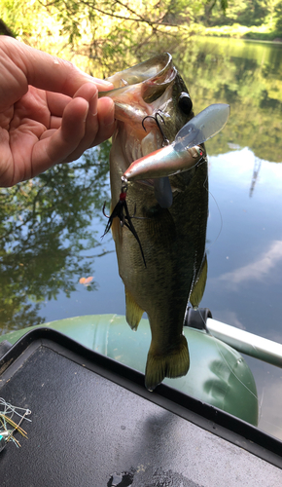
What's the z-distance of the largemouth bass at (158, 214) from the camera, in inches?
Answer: 14.5
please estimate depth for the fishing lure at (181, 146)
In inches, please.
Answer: 11.8
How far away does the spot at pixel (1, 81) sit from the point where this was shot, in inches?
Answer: 15.3
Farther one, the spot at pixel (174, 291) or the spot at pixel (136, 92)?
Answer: spot at pixel (174, 291)
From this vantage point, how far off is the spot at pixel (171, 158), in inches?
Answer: 11.6
